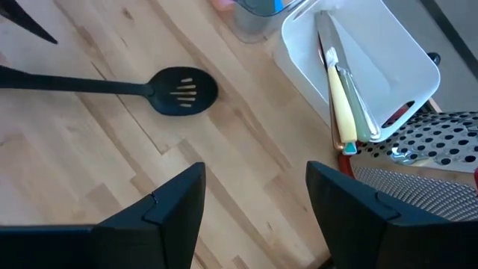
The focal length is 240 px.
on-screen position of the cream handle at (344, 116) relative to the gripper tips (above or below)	above
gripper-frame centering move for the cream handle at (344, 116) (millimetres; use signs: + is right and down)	120, 29
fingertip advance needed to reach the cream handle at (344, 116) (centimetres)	19
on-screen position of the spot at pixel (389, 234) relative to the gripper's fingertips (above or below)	below
